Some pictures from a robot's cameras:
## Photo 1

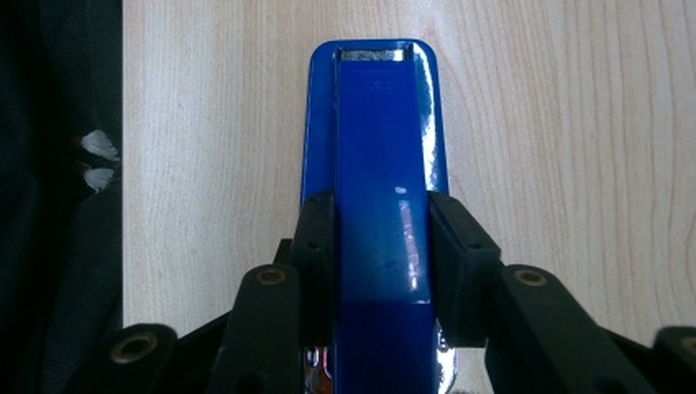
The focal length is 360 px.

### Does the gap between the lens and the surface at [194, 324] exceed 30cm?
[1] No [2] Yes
1

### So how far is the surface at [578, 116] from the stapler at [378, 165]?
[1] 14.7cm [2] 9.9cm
2

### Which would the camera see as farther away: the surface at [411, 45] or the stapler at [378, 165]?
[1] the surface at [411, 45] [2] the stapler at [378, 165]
1

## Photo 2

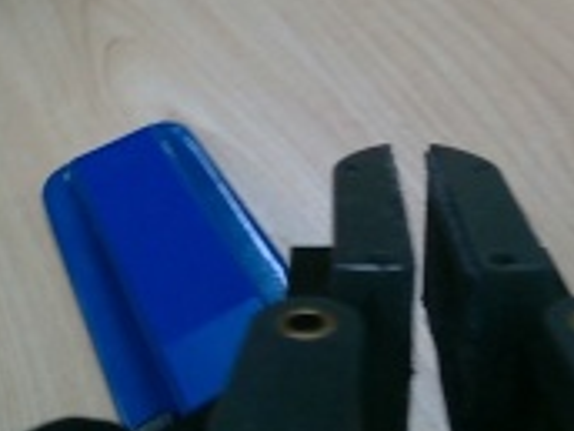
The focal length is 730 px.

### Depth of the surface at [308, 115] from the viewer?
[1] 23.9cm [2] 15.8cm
1

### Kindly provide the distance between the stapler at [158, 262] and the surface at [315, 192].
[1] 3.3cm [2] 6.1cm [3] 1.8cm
2

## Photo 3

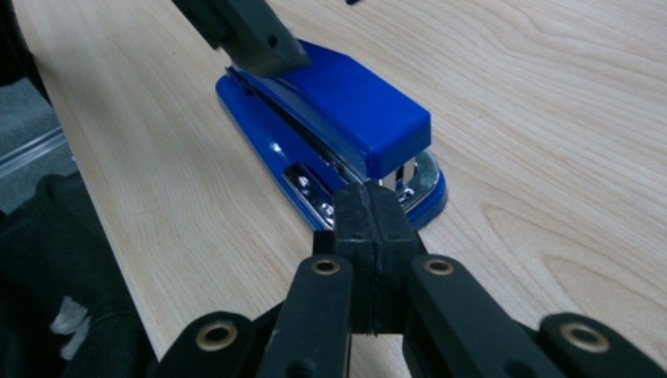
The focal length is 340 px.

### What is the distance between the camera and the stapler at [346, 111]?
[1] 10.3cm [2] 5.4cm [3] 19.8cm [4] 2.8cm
1

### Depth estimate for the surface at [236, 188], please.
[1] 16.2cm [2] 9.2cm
1

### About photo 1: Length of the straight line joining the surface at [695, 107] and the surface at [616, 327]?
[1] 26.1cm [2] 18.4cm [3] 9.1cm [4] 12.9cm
3

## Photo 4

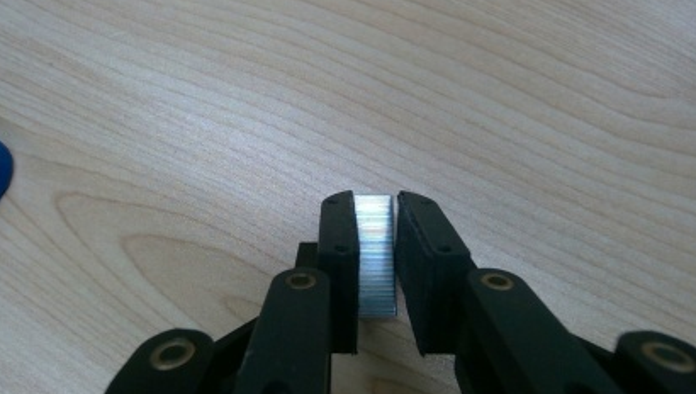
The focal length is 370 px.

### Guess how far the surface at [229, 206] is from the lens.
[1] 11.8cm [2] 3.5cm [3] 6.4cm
1

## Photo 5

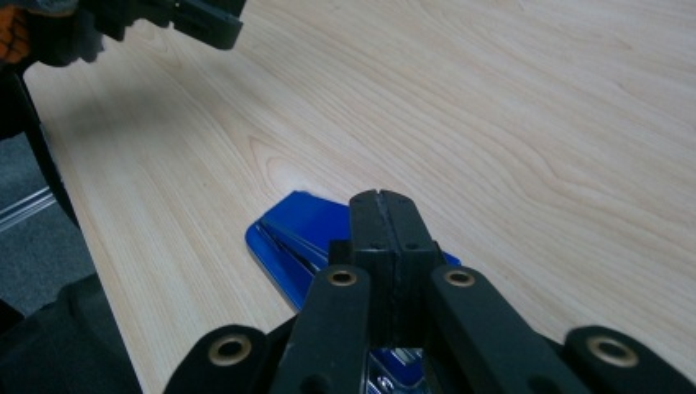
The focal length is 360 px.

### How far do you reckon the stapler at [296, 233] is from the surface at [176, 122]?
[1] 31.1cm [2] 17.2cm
2

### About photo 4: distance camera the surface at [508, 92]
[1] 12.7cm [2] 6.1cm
1

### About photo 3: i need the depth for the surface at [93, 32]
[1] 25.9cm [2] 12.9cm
1

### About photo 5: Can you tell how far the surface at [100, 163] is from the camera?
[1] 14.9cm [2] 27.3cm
2

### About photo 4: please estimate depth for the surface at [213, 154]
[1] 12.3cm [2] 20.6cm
1

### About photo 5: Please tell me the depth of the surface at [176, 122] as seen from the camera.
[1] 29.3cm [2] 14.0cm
1

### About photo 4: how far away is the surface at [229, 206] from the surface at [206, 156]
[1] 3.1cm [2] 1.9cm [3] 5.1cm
2

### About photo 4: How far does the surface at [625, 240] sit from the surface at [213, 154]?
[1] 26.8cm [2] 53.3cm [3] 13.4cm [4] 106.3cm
3

